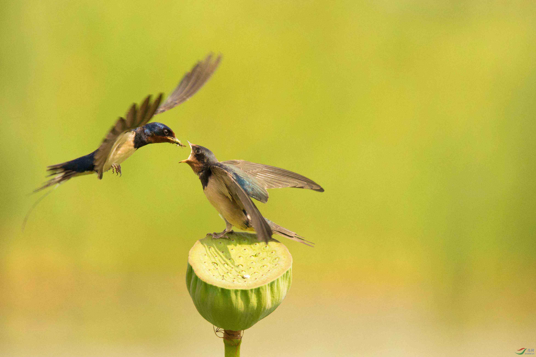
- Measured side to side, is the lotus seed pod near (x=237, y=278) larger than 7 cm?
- yes
